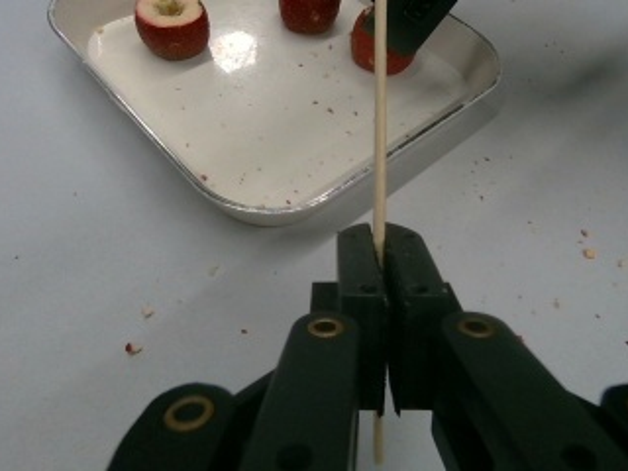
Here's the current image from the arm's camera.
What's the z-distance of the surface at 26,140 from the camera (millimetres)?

I'd estimate 159 mm.

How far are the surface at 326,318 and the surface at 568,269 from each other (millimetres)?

It's about 120 mm.

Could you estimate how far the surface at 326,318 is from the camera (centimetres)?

7.2 cm, roughly.

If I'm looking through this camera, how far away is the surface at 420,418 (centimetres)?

Estimated at 10.9 cm.

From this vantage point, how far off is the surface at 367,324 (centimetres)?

Estimated at 7.6 cm.

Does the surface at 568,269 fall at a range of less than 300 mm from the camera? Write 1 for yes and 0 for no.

1

